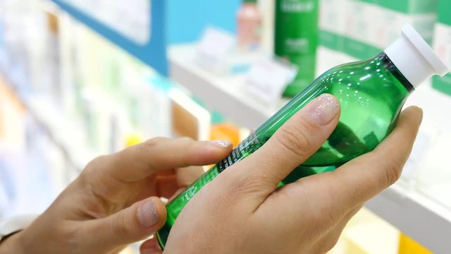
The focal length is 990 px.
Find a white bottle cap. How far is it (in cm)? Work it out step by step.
Position in the image: (415, 57)
Opposite edges: (397, 39), (432, 75)
Apparent span = sqrt((432 - 397)^2 + (75 - 39)^2) = 50 px
True span: about 2.8 cm
Distance = focal length * true span / apparent span = 990 * 2.8 / 50 = 55.4 cm
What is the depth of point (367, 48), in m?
0.789
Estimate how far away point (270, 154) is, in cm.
54.8
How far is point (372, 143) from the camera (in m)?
0.575
